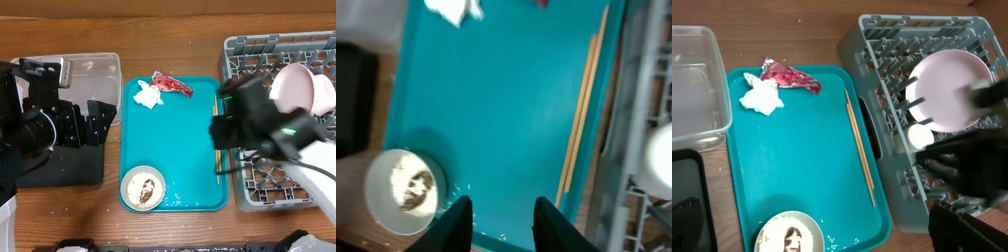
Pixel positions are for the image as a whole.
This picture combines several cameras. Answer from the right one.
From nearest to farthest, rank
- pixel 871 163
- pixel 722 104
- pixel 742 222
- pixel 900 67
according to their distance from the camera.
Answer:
1. pixel 722 104
2. pixel 742 222
3. pixel 871 163
4. pixel 900 67

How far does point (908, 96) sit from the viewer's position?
60.1 cm

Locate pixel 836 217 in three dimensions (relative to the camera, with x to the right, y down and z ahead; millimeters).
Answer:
(-8, 186, 485)

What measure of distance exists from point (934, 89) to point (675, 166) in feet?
1.872

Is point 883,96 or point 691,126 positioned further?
point 883,96

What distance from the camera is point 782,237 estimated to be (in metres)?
0.412

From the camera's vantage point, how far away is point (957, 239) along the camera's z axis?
0.082 metres

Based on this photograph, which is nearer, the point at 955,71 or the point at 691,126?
the point at 691,126

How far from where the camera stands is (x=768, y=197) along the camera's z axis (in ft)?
1.433

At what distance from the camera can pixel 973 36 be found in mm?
797

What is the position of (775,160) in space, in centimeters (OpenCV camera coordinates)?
(-12.9, 7.0, 46.2)

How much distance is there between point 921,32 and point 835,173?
47.8cm

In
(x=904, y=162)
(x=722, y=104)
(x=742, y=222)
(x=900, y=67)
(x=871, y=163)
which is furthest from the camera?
(x=900, y=67)

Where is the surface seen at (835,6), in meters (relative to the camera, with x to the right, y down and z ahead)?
(-0.012, -0.337, 0.666)

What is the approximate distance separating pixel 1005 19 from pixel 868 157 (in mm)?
774

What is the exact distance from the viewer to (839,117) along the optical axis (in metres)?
0.556

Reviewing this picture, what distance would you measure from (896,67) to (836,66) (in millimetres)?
168

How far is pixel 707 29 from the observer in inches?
14.61

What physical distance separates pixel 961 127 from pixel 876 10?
0.435 metres

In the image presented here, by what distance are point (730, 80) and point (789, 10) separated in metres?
0.258

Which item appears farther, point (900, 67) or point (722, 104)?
point (900, 67)

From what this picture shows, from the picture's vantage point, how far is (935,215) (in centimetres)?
9.6

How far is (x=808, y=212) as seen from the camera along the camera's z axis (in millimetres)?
463
